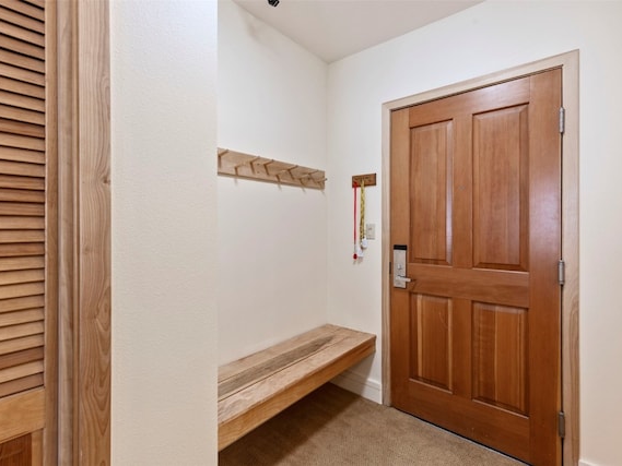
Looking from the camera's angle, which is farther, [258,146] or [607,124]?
[258,146]

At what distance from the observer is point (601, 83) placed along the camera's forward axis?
1.56 meters

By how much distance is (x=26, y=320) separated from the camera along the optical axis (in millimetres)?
747

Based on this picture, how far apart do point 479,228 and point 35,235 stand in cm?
200

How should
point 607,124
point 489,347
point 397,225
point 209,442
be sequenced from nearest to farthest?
point 209,442 → point 607,124 → point 489,347 → point 397,225

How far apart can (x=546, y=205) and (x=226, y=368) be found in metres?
1.94

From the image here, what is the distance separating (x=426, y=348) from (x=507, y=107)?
1.53m

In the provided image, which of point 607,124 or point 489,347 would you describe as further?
point 489,347

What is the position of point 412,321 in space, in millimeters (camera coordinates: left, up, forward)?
(-681, -594, 2196)

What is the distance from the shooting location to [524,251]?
1.78 metres

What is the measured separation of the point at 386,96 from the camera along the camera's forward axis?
2.29m

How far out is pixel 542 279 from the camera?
5.64ft

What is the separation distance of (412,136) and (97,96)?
1855 millimetres

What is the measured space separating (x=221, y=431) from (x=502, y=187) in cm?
188

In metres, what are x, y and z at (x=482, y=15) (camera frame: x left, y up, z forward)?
(-1.00, 1.27, 1.91)

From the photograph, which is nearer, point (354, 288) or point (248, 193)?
point (248, 193)

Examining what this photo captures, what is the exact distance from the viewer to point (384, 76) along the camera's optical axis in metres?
2.30

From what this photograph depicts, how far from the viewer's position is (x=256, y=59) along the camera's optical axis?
2.07 meters

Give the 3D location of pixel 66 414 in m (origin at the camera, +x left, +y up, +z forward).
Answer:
(0.59, -0.44, 0.78)

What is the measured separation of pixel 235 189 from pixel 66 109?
3.88ft

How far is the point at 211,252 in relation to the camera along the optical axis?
1.08 meters

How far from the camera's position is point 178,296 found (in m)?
0.98

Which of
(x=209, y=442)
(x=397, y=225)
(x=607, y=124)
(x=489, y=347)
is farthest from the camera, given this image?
(x=397, y=225)
